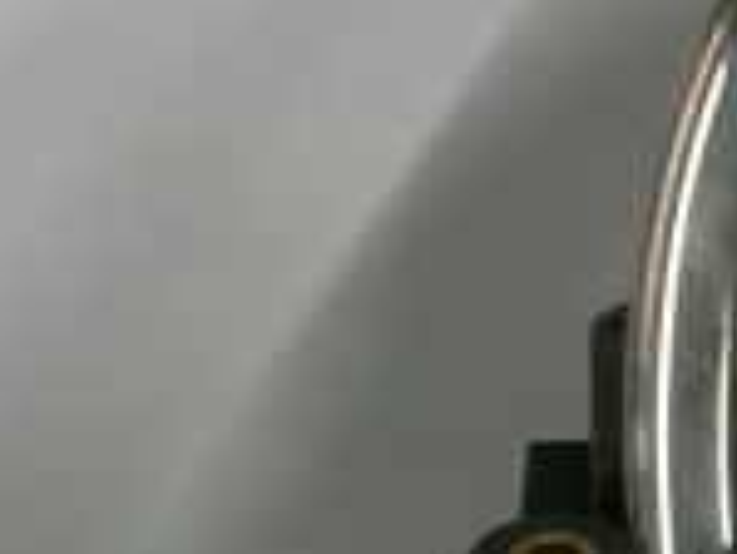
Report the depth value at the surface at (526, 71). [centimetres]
13 centimetres

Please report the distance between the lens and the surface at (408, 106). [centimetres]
13 centimetres

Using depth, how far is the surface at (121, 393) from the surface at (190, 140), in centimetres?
3 centimetres

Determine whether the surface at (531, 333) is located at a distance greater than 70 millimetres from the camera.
yes

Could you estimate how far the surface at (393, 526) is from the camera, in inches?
5 inches

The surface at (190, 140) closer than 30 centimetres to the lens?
yes

